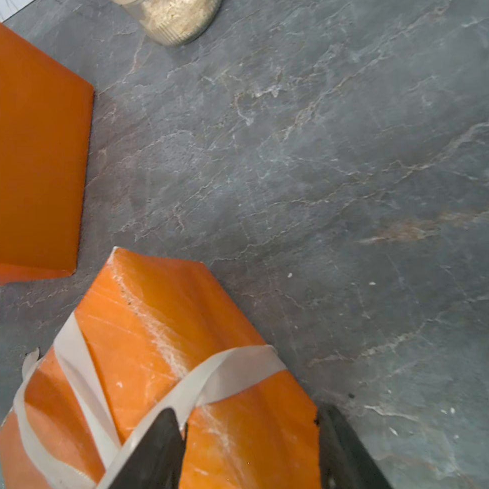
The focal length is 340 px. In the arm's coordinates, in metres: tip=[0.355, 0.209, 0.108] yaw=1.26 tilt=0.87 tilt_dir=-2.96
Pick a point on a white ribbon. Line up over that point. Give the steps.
White ribbon: pixel (235, 368)
Spot straight below the gripper: (339, 380)
Offset right in the image ≈ -0.024 m
Offset up in the image ≈ 0.009 m
Image right, in the arm's axes = (cos(yaw), sin(yaw)) = (cos(1.26), sin(1.26)) = (0.306, 0.952)
Image up, in the arm's axes = (-sin(yaw), cos(yaw)) = (-0.952, 0.306)
Move = offset right × image right + offset up × image up = -0.024 × (0.306, 0.952) + 0.009 × (-0.952, 0.306) = (-0.016, -0.020) m
Target = tip + move = (0.355, 0.209) + (-0.016, -0.020) = (0.339, 0.189) m
Distance to move = √((-0.016)² + (-0.020)²) = 0.026 m
Lined up already (within 0.02 m)? 0.026 ≥ 0.02, so no
